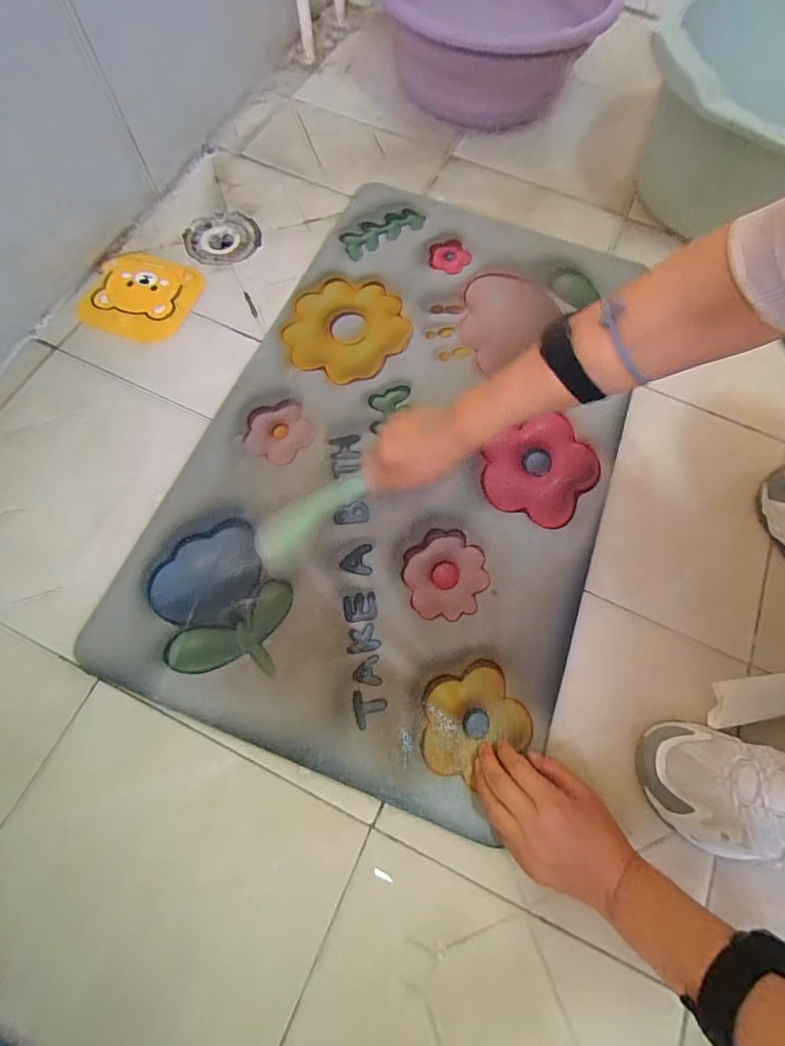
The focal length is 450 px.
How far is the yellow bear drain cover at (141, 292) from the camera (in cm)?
60.4
